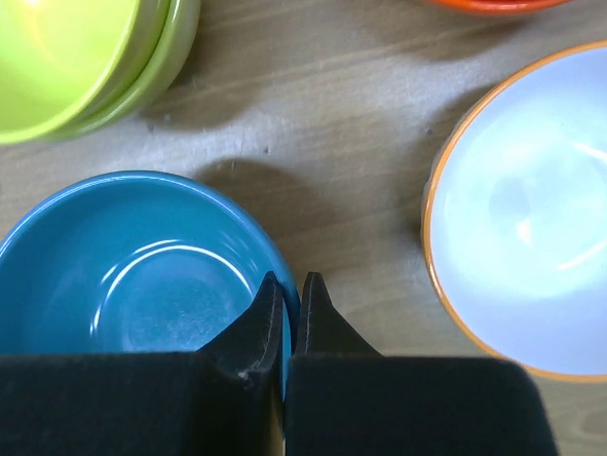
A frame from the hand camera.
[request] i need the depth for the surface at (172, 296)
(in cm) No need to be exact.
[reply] ~18 cm
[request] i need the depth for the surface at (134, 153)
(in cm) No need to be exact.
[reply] ~20 cm
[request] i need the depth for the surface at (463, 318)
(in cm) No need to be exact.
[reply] ~14 cm
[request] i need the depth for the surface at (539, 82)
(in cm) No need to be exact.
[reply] ~12 cm
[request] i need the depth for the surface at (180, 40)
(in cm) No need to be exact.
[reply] ~14 cm
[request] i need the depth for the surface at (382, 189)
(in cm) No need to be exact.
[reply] ~18 cm
